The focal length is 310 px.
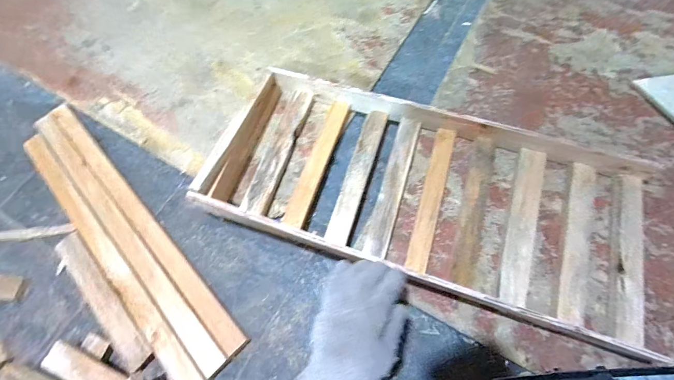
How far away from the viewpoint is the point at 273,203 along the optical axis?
0.57m

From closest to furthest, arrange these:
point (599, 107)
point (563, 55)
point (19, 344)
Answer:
point (19, 344)
point (599, 107)
point (563, 55)

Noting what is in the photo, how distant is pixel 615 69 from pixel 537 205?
15.33 inches

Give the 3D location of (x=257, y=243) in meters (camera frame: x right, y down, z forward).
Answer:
(-0.141, 0.096, 0.556)

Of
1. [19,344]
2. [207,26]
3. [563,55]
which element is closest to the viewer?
[19,344]

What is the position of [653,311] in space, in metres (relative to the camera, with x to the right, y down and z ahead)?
(0.469, 0.180, 0.455)

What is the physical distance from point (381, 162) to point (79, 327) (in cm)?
59.6

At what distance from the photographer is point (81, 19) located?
77.9cm

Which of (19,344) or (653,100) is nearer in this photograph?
(19,344)

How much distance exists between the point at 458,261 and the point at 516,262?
0.284ft

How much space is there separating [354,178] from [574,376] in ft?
1.38

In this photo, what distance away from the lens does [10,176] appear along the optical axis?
0.66 meters

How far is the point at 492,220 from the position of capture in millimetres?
524

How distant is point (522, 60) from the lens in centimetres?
66.5

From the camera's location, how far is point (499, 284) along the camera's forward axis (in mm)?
480

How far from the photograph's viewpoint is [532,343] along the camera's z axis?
1.496 feet

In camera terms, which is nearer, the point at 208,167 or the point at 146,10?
the point at 208,167

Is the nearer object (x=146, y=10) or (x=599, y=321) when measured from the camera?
(x=599, y=321)

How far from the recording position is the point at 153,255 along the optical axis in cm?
54.9

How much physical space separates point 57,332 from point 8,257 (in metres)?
0.18

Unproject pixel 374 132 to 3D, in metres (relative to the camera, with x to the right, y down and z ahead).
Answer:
(0.071, -0.109, 0.584)

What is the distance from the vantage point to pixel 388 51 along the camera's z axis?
27.47 inches

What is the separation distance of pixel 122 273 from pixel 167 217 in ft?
0.38
